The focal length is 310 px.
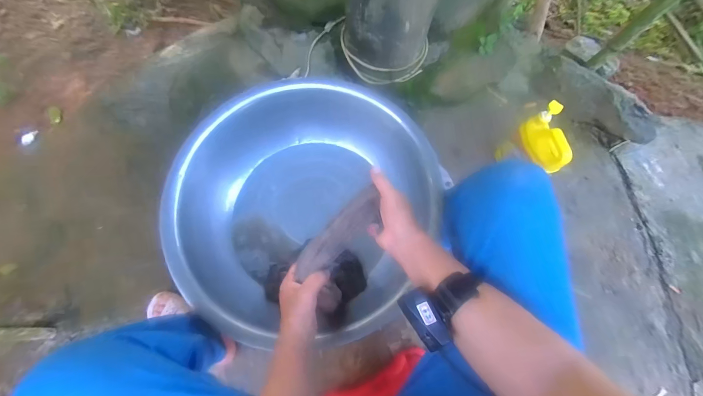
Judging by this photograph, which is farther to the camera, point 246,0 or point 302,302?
point 246,0

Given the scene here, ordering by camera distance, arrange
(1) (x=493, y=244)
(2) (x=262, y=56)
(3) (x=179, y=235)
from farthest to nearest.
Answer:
(2) (x=262, y=56), (3) (x=179, y=235), (1) (x=493, y=244)

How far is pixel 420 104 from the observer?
1.007 m

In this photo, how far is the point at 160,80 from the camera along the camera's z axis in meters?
1.038

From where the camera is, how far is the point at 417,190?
813 millimetres

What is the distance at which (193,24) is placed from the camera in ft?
5.633

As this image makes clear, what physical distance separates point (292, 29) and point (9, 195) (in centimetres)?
101.6

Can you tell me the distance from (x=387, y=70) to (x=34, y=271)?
3.656 ft

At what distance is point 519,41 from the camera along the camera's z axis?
3.736 ft

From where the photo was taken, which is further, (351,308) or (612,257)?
(612,257)

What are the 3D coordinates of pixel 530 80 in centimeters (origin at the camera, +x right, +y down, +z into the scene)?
(58.8, -38.7, 102.8)

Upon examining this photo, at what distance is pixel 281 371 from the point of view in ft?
1.281

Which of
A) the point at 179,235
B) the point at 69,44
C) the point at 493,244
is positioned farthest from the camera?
the point at 69,44

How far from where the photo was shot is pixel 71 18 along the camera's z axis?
184.6 centimetres

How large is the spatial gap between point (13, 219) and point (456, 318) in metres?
1.243

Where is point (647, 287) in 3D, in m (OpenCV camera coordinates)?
(0.796, 0.239, 0.840)

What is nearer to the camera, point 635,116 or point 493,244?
point 493,244

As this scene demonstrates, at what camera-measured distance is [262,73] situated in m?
1.051

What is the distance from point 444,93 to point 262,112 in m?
0.627

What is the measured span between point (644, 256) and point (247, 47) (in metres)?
1.369

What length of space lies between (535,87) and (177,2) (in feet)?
6.547

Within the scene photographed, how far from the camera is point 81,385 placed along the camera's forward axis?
0.319m

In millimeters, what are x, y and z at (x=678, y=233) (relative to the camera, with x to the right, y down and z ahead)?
(932, 101, 891)
